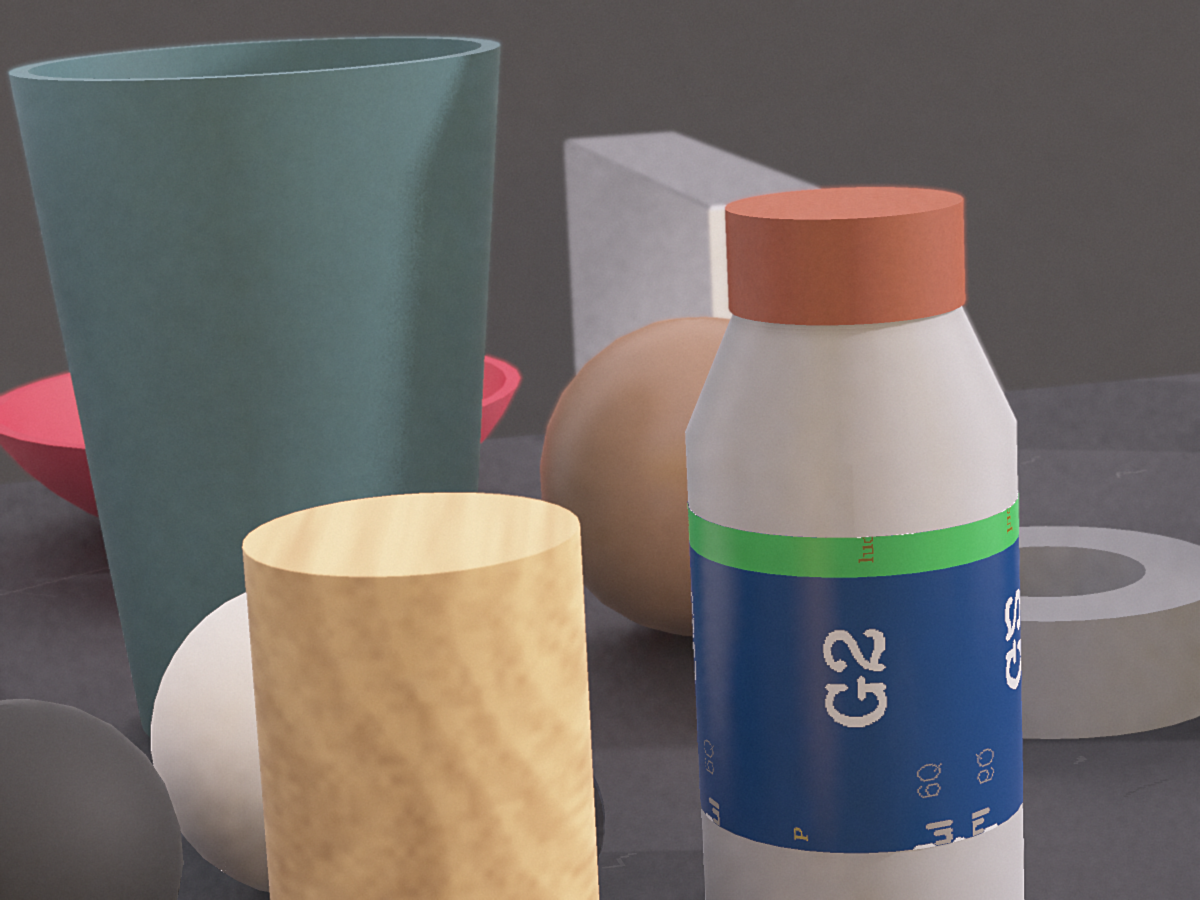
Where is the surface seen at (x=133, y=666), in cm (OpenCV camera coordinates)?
(-7.6, 3.5, 45.2)

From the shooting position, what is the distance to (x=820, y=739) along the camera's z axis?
34.2 centimetres

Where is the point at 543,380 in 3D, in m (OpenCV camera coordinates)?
(-0.083, -0.102, 4.065)

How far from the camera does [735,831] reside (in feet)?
1.158

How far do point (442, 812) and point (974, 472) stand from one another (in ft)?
0.347

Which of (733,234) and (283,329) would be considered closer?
(733,234)

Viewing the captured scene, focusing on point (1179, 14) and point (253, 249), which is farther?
point (1179, 14)

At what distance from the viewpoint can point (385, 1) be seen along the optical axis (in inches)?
154.44

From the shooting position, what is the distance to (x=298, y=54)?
47.7 cm

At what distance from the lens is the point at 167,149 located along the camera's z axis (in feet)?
1.340

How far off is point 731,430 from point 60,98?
0.432 ft

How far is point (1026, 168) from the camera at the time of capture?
13.419 ft

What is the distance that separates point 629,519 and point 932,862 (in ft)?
0.439

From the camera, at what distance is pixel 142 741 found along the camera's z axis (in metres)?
0.451

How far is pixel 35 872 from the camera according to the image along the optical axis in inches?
12.73

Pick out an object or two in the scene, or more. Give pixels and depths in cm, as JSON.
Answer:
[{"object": "cup", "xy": [261, 291], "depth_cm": 41.4}]
